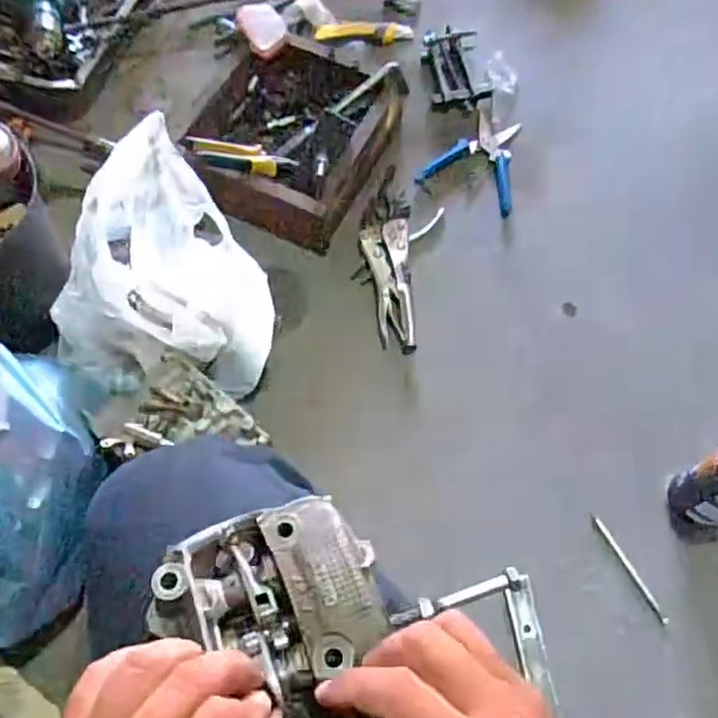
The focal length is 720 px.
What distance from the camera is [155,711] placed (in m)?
0.279

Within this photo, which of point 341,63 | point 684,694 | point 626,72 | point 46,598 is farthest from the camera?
point 626,72

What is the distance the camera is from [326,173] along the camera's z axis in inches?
34.28

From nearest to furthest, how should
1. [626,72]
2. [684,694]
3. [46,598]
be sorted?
1. [46,598]
2. [684,694]
3. [626,72]

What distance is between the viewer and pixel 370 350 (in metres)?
0.867

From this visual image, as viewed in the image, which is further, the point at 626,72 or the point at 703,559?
the point at 626,72

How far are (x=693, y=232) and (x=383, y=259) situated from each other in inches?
17.62

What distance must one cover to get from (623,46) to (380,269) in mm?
528

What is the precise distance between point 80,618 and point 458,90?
2.647 feet

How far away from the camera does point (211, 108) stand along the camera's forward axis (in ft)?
3.165

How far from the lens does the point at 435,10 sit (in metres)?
1.085

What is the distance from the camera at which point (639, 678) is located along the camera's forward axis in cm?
71.2

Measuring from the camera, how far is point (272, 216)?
2.840ft

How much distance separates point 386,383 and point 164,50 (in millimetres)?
607

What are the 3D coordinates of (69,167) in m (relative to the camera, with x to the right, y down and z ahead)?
(-0.396, -0.261, 0.978)

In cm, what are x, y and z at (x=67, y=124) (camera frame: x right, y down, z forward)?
(-39.4, -31.6, 97.0)

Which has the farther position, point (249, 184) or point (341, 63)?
point (341, 63)

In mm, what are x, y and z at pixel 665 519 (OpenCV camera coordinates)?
(330, 173, 771)

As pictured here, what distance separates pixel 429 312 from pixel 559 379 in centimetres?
17.2

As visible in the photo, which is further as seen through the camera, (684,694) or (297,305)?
(297,305)

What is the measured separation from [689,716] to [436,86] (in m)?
0.820

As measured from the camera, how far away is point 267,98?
3.142 ft

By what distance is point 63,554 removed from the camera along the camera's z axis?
636 mm
